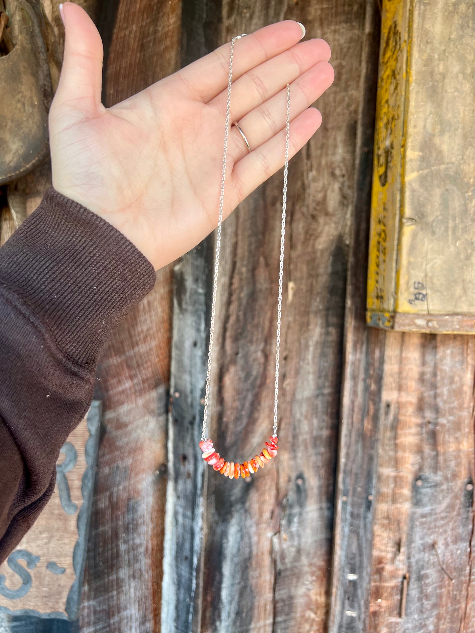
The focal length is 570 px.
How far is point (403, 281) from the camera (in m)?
0.297
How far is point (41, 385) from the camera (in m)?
0.255
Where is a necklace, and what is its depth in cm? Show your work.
Position in the image: (272, 440)
Opposite edges: (237, 475), (241, 35)
Size in pixels = √((241 − 237)² + (475 − 35)²) = 440 px
Physical size ≈ 22.5 cm
Distance = focal length × physical size ÷ size in pixels = 570 × 22.5 ÷ 440 = 29.1 cm
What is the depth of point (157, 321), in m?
0.357
